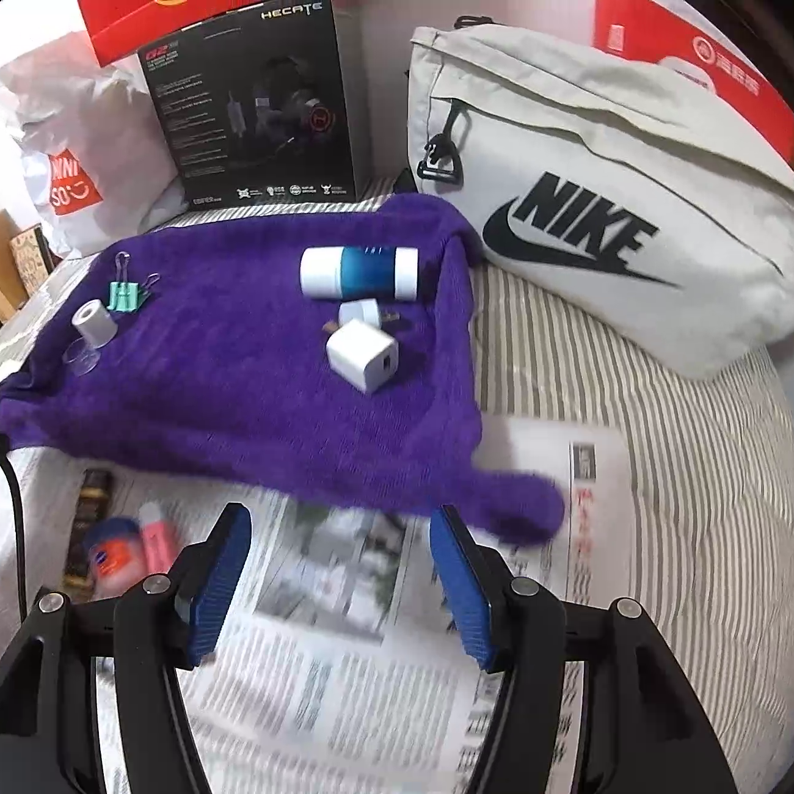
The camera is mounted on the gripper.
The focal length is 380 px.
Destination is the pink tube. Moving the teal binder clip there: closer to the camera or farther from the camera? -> closer
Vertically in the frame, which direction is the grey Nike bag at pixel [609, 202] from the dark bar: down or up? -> up
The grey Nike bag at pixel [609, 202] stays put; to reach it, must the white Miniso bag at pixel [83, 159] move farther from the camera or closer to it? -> closer
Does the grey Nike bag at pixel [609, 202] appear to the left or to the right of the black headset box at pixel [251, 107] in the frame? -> right
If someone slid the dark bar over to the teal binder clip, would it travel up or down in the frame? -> up
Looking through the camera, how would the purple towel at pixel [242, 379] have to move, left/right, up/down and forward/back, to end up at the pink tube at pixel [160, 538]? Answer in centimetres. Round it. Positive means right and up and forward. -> [-3, -8, -6]
